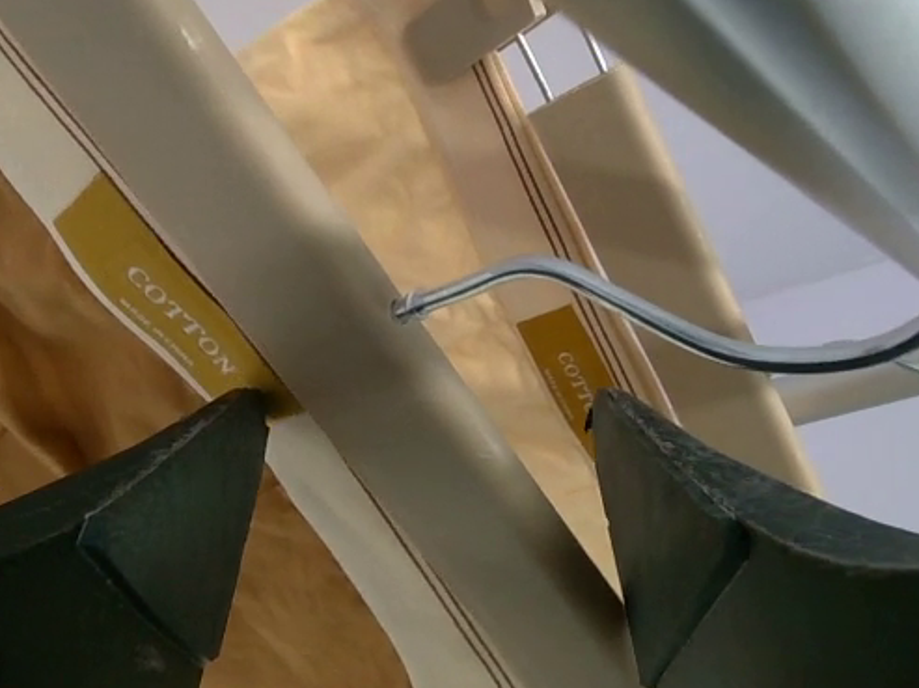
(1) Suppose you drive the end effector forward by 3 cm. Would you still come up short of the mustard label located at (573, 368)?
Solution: yes
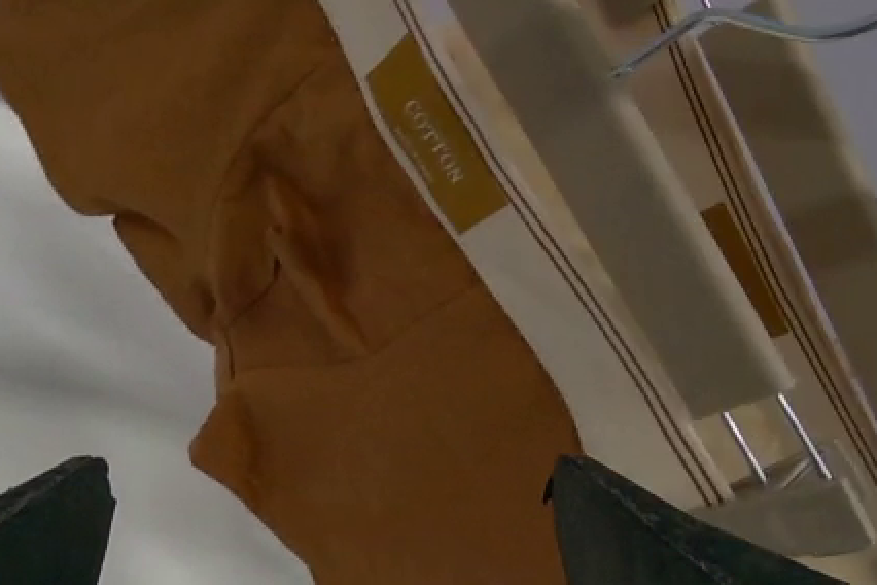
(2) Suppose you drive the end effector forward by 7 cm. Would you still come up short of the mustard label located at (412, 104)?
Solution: yes
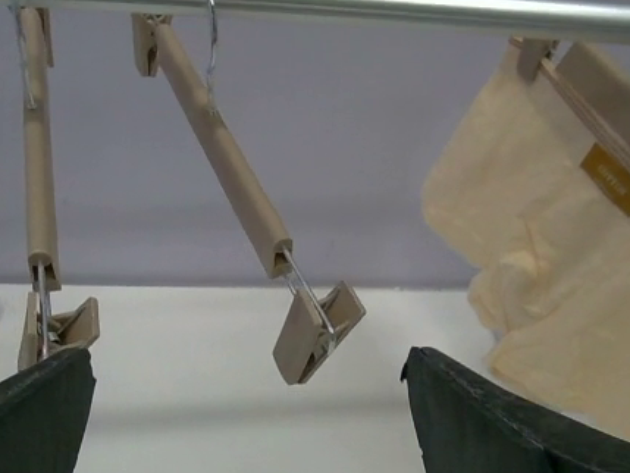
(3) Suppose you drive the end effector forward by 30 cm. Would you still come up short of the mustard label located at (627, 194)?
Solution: no
